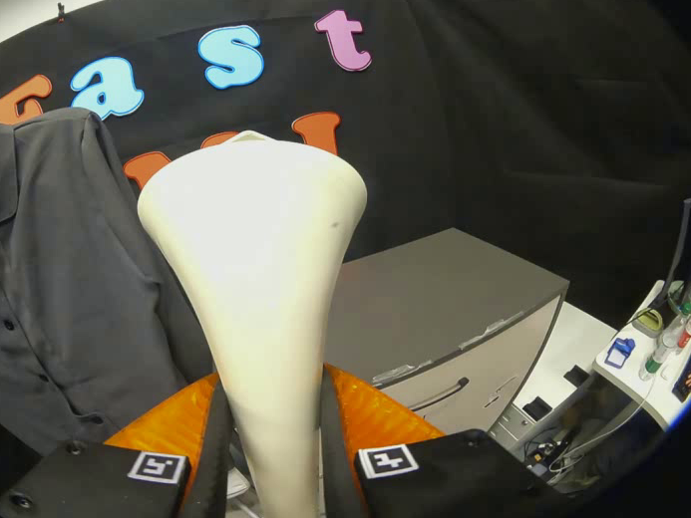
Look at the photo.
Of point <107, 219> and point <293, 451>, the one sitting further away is point <107, 219>.
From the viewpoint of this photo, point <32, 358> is ten inches away.
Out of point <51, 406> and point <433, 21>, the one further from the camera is point <433, 21>.
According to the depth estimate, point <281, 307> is five inches from the camera.
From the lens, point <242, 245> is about four inches away.
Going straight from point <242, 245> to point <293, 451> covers four inches.
